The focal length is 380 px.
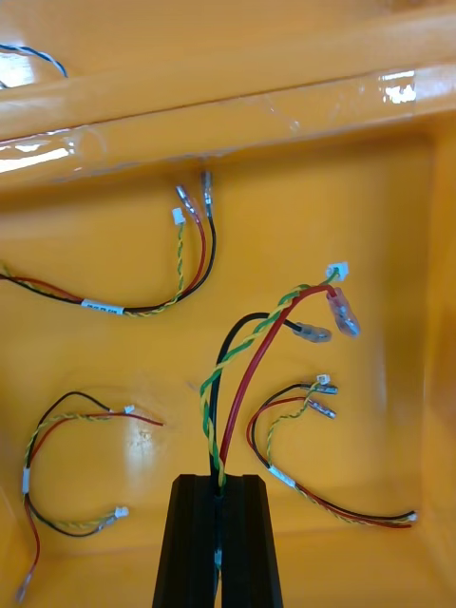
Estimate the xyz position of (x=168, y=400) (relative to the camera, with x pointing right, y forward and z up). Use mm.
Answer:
(-33, 241, -62)

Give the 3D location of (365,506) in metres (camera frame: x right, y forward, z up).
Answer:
(0.107, 0.272, -0.149)

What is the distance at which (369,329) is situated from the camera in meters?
0.222

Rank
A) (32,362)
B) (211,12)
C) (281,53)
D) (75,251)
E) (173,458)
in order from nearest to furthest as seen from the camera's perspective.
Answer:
1. (281,53)
2. (211,12)
3. (75,251)
4. (32,362)
5. (173,458)

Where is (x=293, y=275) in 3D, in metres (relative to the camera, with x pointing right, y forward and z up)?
(0.041, 0.211, 0.016)

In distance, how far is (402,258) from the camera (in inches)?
8.15

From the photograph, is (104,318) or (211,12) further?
(104,318)

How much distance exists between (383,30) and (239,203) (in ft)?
0.315

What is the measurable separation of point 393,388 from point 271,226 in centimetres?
13.1

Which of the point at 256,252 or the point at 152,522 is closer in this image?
the point at 256,252

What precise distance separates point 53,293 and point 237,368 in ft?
0.384

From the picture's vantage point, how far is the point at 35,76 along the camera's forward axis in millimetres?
177

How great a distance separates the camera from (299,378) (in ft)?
0.768

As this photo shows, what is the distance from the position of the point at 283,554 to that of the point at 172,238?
241 mm

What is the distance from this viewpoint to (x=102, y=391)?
0.239 m

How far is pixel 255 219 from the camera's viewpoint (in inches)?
7.88

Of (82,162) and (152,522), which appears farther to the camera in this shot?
(152,522)

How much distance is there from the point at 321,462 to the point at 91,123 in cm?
24.3

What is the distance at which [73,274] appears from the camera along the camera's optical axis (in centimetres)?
21.2

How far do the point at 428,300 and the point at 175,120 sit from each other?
0.173 metres

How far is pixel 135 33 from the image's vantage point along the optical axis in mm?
170

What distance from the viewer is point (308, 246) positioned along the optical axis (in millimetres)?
205

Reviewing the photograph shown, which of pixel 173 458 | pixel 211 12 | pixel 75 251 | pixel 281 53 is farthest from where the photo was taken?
pixel 173 458
